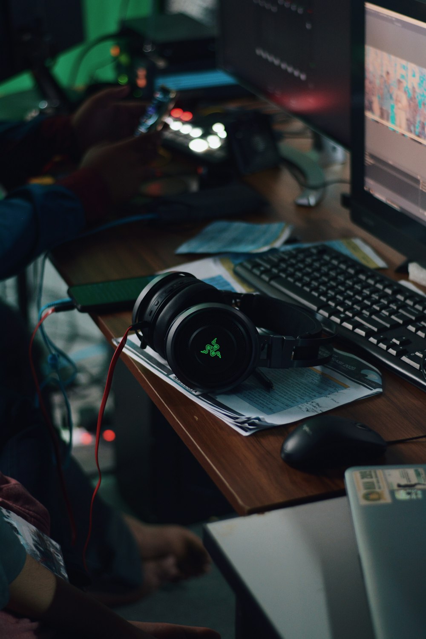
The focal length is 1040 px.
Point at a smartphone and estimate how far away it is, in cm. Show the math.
Position in the image: (108, 295)
Edges: (73, 301), (156, 276)
Apparent span = sqrt((156 - 73)^2 + (301 - 276)^2) = 87 px
Physical span ≈ 10.5 cm
Distance from the camera = focal length * physical span / apparent span = 1040 * 10.5 / 87 = 125.5 cm
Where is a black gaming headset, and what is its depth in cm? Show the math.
Position in the image: (224, 332)
Edges: (132, 316), (331, 351)
Apparent span = sqrt((331 - 132)^2 + (351 - 316)^2) = 202 px
Physical span ≈ 20.3 cm
Distance from the camera = focal length * physical span / apparent span = 1040 * 20.3 / 202 = 104.5 cm
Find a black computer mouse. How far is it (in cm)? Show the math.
Position in the image: (331, 443)
Edges: (281, 448), (384, 441)
Apparent span = sqrt((384 - 281)^2 + (448 - 441)^2) = 103 px
Physical span ≈ 9.4 cm
Distance from the camera = focal length * physical span / apparent span = 1040 * 9.4 / 103 = 94.9 cm
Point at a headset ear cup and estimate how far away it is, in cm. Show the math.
Position in the image: (212, 347)
Edges: (165, 346), (258, 348)
Apparent span = sqrt((258 - 165)^2 + (348 - 346)^2) = 93 px
Physical span ≈ 9.3 cm
Distance from the camera = focal length * physical span / apparent span = 1040 * 9.3 / 93 = 104.0 cm
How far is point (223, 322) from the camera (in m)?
1.032
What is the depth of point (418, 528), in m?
0.838
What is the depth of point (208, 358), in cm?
103.2
